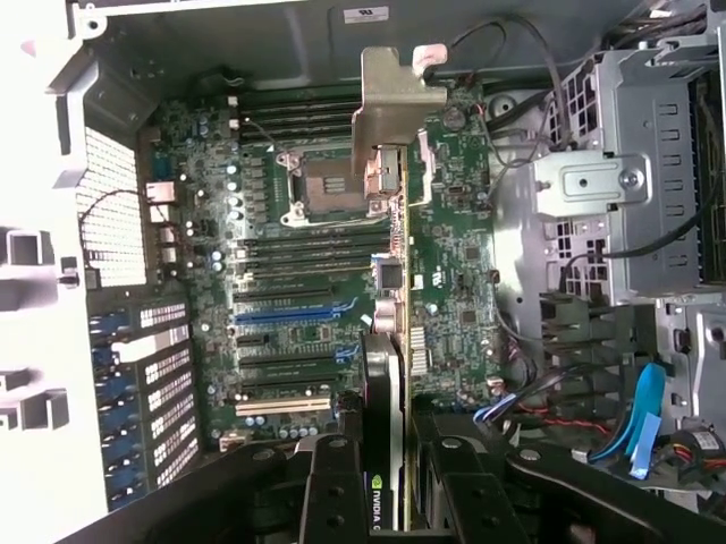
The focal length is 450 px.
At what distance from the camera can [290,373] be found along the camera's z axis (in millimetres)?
416

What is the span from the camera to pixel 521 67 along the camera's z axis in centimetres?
40.6

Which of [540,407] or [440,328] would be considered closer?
[540,407]

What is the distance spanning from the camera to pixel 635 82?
329 millimetres

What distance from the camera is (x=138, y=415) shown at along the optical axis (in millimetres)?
309

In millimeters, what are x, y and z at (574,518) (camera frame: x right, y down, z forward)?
(43, 48, 88)

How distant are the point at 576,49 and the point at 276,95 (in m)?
0.267

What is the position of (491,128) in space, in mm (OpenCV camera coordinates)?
(123, -141, 422)

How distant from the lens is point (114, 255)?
1.083 ft

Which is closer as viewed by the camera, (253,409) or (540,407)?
(540,407)

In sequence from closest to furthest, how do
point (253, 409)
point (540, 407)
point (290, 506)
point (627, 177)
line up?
point (290, 506) < point (627, 177) < point (540, 407) < point (253, 409)

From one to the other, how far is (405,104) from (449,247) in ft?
0.985

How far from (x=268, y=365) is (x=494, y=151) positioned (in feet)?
0.926

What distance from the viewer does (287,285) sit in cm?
41.4

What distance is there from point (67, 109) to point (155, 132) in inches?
4.46

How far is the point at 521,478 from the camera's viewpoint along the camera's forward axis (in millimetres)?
96

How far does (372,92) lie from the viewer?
0.404ft
